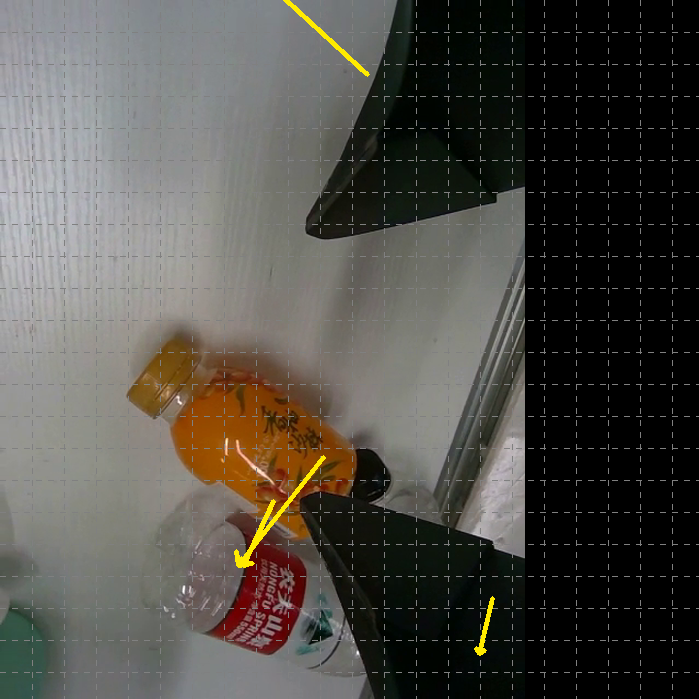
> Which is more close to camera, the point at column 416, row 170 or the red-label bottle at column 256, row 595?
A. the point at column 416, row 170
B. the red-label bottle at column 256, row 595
A
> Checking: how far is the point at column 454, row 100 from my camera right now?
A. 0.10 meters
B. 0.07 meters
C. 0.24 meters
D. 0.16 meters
B
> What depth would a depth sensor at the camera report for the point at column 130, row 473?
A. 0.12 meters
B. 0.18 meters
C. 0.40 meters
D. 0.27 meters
D
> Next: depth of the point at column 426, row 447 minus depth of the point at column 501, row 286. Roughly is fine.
0.04 meters
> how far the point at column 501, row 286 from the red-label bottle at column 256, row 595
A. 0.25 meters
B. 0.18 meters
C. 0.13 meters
A
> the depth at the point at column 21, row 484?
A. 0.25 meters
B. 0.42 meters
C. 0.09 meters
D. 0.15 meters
A
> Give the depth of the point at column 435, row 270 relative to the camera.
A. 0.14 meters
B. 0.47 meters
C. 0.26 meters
C
